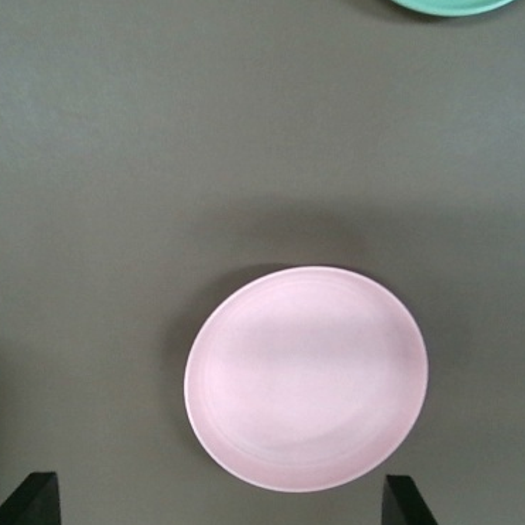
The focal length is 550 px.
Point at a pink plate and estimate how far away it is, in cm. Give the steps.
Position in the image: (304, 375)
Endpoints: (196, 434), (415, 324)
Apparent span = √((415 - 196)² + (434 - 324)²) = 245 px
Real span ≈ 20.1 cm
Depth = focal length · real span / apparent span = 550 · 20.1 / 245 = 45.1 cm
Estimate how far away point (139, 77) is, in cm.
39.5
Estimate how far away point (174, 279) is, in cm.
43.8
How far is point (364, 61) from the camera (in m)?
0.407
